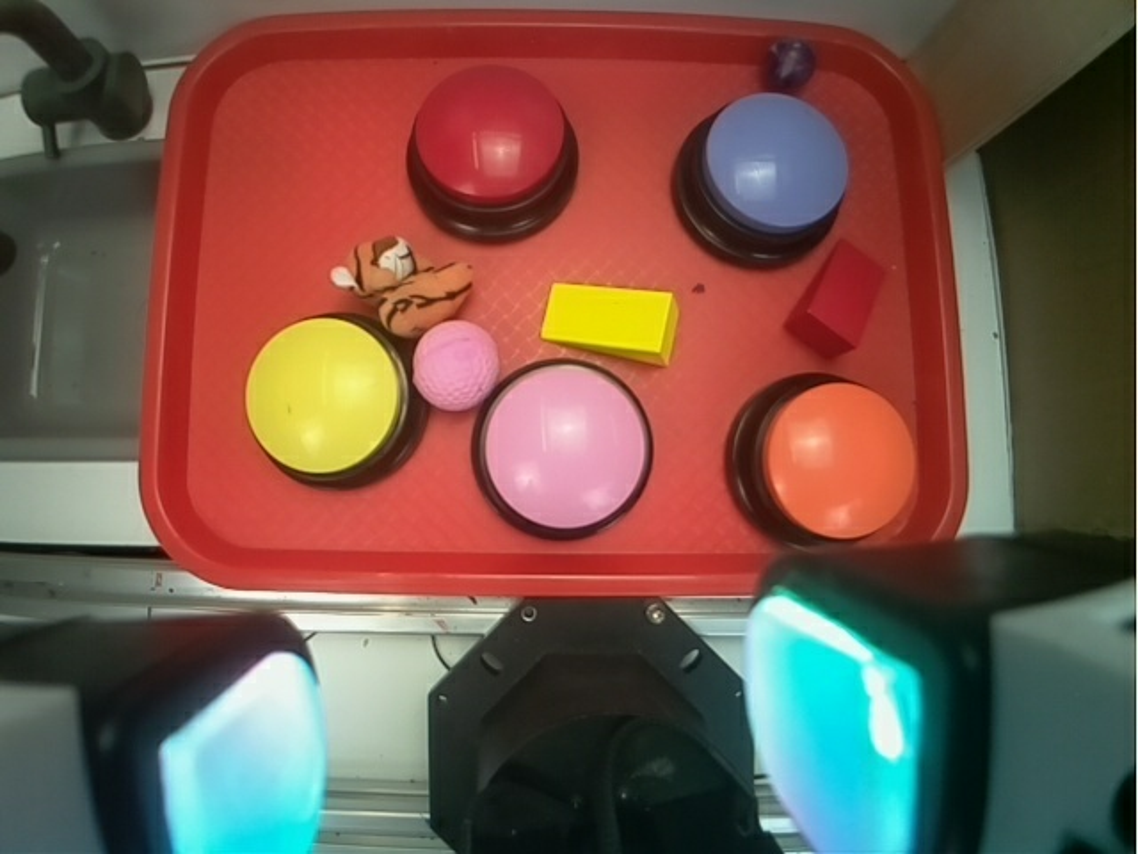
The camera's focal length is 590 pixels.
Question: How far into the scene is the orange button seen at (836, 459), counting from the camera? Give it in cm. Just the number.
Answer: 26.1

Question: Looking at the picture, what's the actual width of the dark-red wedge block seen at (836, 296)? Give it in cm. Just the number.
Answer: 3.3

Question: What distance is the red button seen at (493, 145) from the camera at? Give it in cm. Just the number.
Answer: 27.5

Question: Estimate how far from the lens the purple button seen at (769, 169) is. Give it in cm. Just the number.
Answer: 27.1

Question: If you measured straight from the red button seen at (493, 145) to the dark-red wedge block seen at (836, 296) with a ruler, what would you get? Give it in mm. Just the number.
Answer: 182

